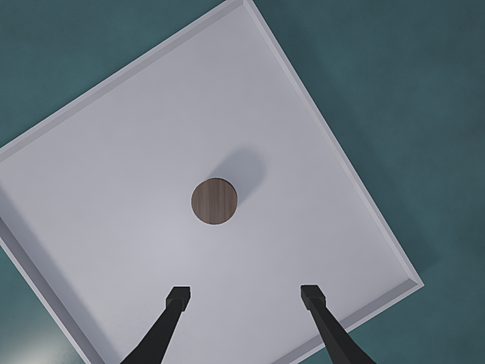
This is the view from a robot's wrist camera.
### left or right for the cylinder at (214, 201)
left

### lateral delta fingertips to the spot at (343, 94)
right by 9.0 cm

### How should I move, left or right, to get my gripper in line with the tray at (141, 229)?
left

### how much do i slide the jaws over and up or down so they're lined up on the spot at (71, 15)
left by 15.3 cm, up by 20.6 cm

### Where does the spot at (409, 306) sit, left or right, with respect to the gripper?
right

